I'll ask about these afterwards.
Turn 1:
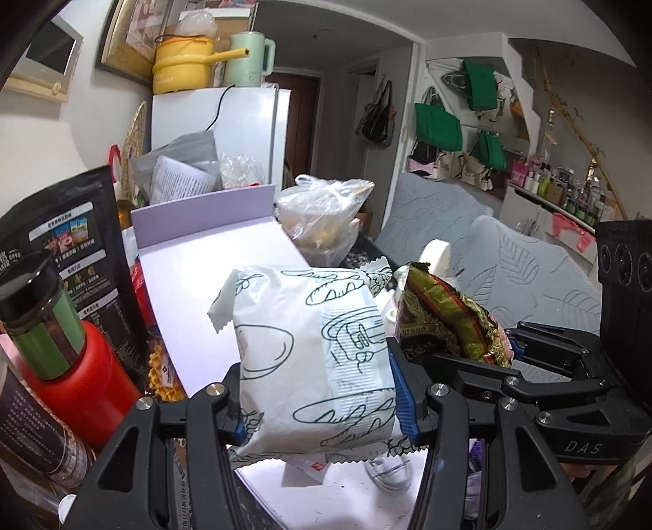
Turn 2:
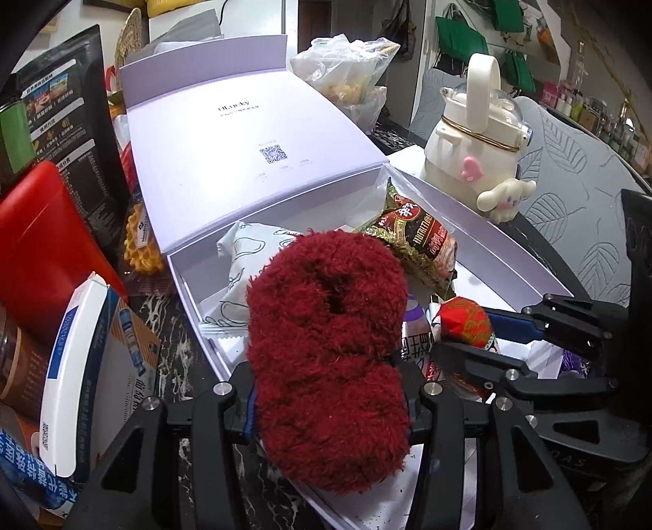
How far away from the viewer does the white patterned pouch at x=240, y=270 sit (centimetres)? Around 12.7 cm.
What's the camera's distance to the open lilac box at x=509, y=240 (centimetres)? It's about 16.6 cm away.
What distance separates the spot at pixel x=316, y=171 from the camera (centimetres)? The spot at pixel x=316, y=171 sits about 19.6 cm away.
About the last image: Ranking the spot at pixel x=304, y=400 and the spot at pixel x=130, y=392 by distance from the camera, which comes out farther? Farther: the spot at pixel x=130, y=392
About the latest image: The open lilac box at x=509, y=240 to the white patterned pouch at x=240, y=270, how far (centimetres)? I get 20.4 cm.
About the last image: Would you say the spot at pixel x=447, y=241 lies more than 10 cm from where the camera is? yes
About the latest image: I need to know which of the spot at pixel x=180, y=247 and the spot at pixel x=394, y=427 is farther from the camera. The spot at pixel x=180, y=247.
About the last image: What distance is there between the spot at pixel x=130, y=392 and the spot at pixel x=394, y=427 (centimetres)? Roughly 14.8 cm.
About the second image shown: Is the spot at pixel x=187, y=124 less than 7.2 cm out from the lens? no
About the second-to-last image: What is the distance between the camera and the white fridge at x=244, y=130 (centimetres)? It's roughly 74.7 cm from the lens.
